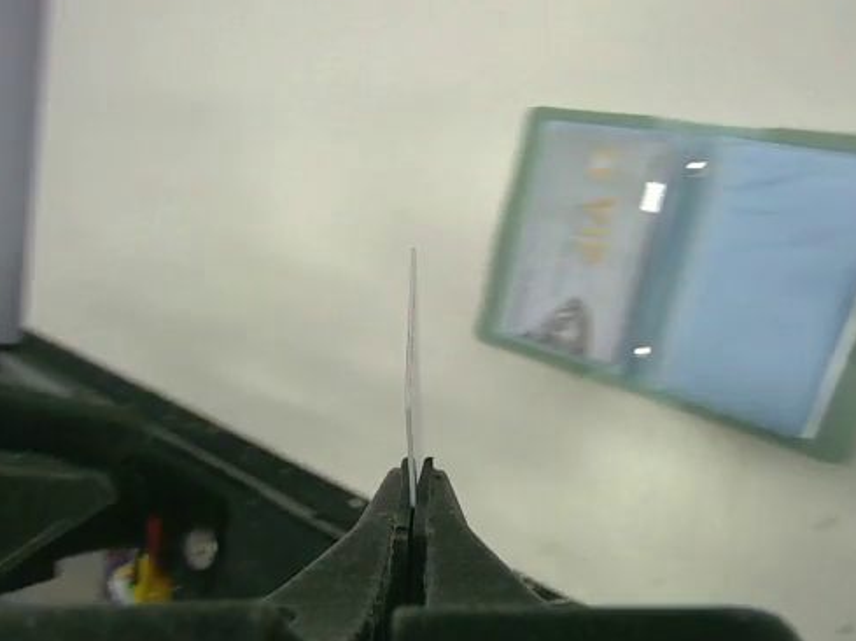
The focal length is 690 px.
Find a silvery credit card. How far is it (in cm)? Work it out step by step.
Pixel: (592, 204)
Edges: (551, 348), (612, 127)
Size in pixels = √((612 - 551)² + (348 - 127)²) = 229 px
Physical size ≈ 9.1 cm
Depth = focal length × physical size / size in pixels = 690 × 9.1 / 229 = 27.4 cm
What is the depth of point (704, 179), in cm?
24.7
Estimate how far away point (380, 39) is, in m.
0.35
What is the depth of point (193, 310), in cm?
45.7
